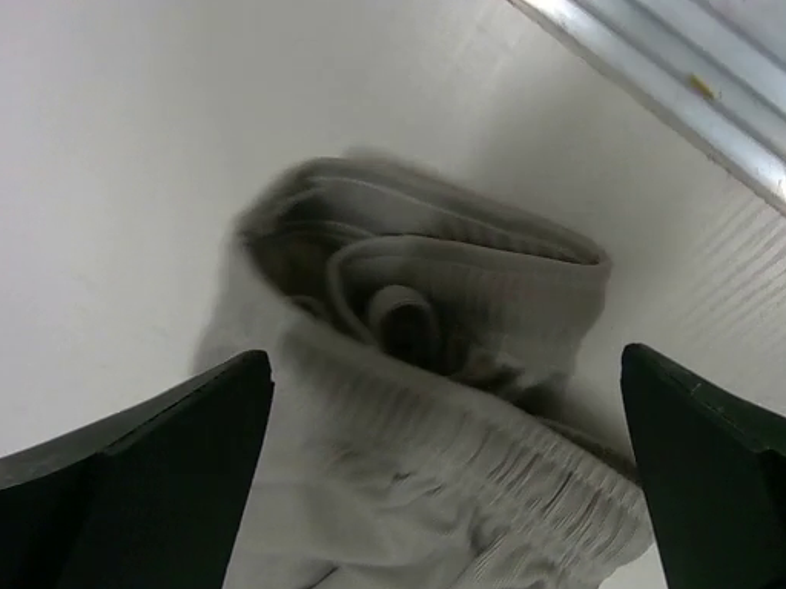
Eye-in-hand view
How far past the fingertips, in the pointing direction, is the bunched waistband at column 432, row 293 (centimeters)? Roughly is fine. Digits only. 4
